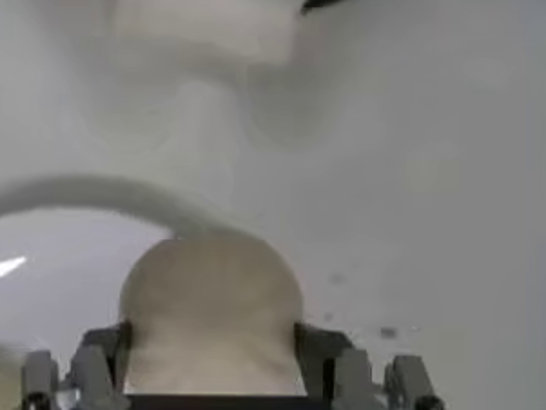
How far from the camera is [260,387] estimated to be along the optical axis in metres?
0.223

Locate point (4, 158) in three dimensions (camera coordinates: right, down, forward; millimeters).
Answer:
(-191, -33, 405)

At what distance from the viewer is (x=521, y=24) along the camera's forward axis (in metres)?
0.539

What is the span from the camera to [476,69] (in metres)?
0.522

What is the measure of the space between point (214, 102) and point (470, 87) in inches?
8.46

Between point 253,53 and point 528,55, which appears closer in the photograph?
point 253,53

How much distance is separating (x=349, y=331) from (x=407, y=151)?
0.489ft

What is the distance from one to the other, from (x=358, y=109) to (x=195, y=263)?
0.292 m

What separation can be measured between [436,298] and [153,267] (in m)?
0.322

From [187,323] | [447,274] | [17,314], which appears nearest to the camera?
[187,323]

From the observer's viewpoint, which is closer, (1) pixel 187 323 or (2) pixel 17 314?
(1) pixel 187 323

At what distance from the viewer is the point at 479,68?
0.523 m

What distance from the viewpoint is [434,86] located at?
51.0cm

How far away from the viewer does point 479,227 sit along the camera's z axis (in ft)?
1.685

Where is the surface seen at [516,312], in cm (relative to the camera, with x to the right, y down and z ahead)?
(19.3, 8.7, 51.9)

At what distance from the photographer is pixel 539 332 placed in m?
0.525

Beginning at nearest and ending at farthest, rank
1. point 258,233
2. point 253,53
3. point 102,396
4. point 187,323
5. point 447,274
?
point 102,396, point 187,323, point 253,53, point 258,233, point 447,274

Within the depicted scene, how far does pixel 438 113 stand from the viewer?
1.670 feet

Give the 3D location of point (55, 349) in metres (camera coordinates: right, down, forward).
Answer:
(-0.151, 0.100, 0.399)

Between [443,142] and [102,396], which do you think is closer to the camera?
[102,396]

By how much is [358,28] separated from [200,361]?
351mm

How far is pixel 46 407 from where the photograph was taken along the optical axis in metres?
0.141

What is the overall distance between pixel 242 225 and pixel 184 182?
5.4 centimetres
